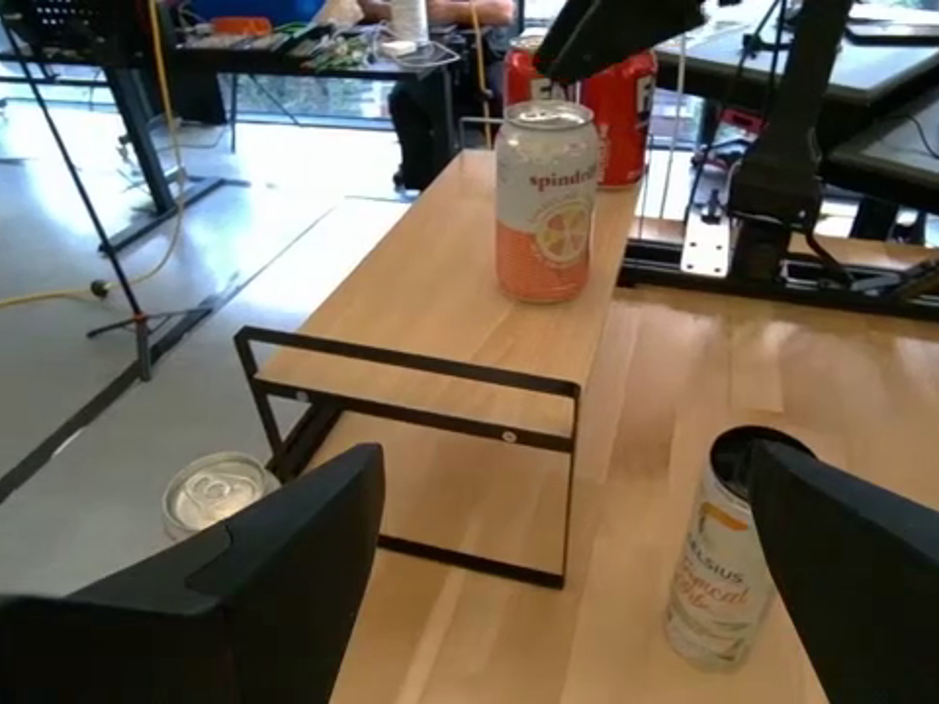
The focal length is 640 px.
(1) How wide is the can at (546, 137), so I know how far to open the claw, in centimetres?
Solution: around 6 cm
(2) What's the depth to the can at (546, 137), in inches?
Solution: around 14 in
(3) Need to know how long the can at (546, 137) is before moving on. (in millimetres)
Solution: around 127 mm
